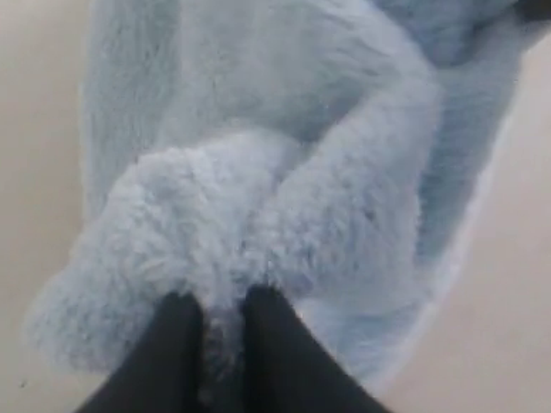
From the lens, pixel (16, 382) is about 280 mm away.
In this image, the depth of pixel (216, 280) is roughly 121 mm.
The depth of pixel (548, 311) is 328 mm.
